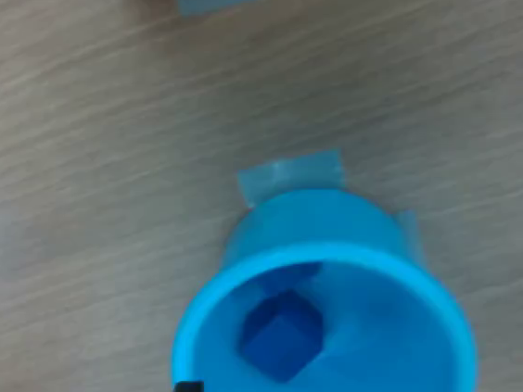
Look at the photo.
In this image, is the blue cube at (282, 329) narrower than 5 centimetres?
Yes.
